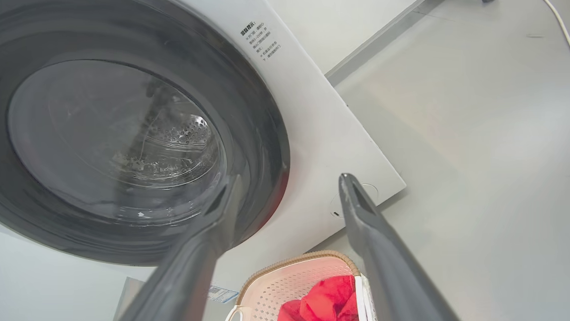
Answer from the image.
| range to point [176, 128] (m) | 0.431 |
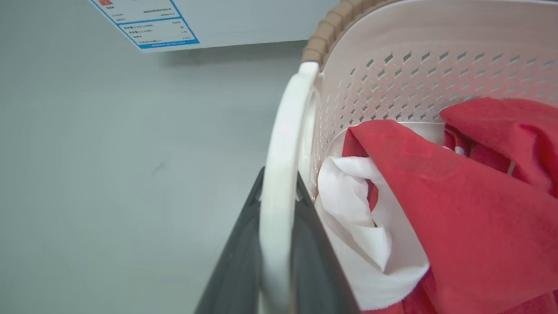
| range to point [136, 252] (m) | 0.234 |
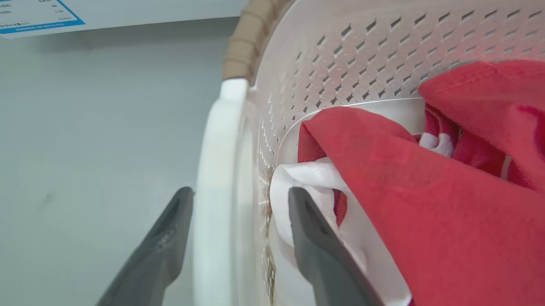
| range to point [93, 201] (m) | 0.226 |
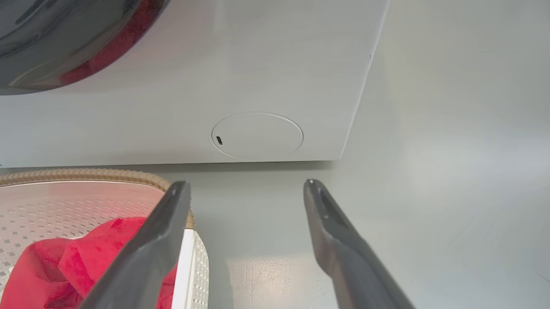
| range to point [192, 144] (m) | 0.380 |
